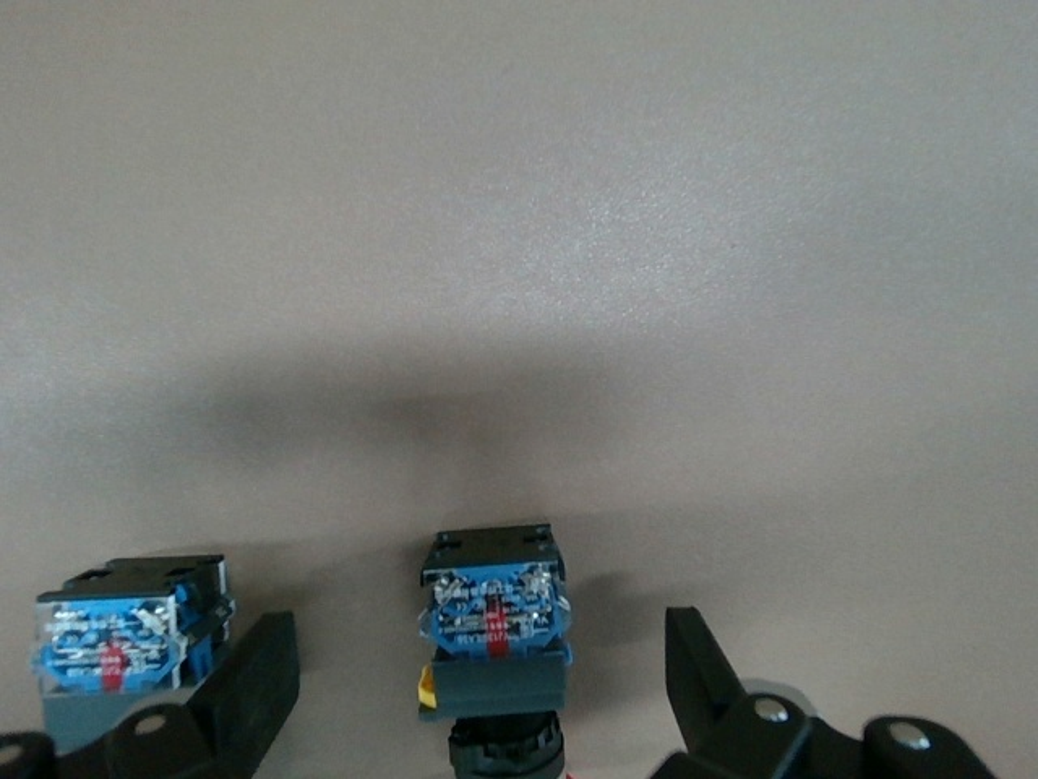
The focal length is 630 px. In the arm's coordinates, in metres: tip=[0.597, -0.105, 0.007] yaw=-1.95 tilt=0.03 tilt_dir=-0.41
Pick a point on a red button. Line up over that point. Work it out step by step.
Red button: at (490, 609)
Going straight down, the gripper lands at: (481, 620)
Error right in the picture ≈ 0.003 m
Error up in the picture ≈ 0.006 m
Picture right, in the arm's axes = (cos(yaw), sin(yaw)) = (cos(-1.95), sin(-1.95)) = (-0.370, -0.929)
Picture up, in the arm's axes = (-sin(yaw), cos(yaw)) = (0.929, -0.370)
Move = error right * picture right + error up * picture up = 0.003 * (-0.370, -0.929) + 0.006 * (0.929, -0.370) = (0.004, -0.005) m
Target = tip + move = (0.597, -0.105) + (0.004, -0.005) = (0.601, -0.110) m
Length of the move = sqrt(0.004^2 + (-0.005)^2) = 0.006 m
Lined up to begin with (within 0.02 m)? 0.006 < 0.02, so yes
